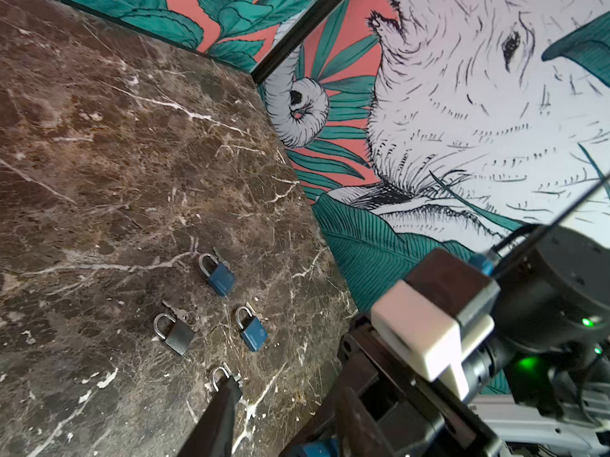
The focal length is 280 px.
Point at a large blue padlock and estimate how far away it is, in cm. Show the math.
Location: (221, 277)
Opposite edges: (204, 253), (229, 291)
Size in pixels = sqrt((229 - 204)^2 + (291 - 253)^2) = 45 px
Physical size ≈ 6.7 cm
Distance = focal length * physical size / size in pixels = 280 * 6.7 / 45 = 41.7 cm
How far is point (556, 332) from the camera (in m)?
0.165
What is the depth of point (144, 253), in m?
0.351
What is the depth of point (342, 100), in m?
0.708
